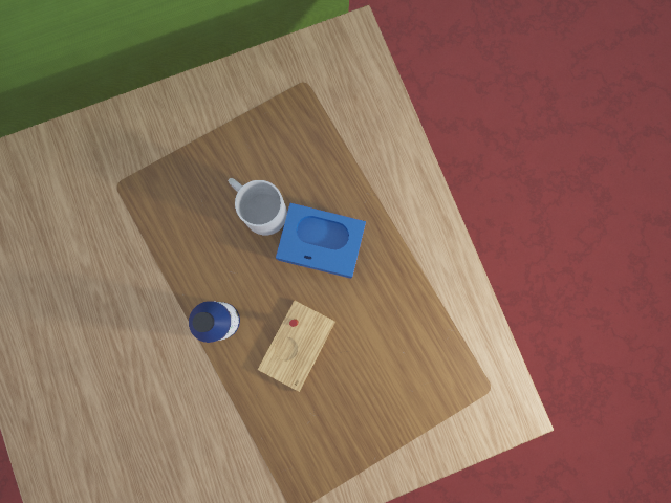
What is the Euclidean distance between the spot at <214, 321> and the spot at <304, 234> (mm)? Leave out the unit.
220
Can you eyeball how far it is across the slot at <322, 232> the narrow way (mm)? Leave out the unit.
49
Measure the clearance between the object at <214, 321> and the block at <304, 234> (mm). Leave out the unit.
113
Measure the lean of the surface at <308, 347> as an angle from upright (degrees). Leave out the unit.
90
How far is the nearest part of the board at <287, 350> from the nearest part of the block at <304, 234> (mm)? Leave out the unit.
62
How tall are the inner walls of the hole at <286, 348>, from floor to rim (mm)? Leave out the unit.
4
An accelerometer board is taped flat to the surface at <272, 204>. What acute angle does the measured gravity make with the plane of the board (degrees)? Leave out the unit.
90
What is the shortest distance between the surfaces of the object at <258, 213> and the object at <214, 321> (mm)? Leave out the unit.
134
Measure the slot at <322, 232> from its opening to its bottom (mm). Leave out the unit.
17
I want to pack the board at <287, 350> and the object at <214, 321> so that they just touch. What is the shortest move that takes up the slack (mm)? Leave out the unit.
65
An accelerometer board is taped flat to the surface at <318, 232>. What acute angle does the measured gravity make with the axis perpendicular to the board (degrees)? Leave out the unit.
0
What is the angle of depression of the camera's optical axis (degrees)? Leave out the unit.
83
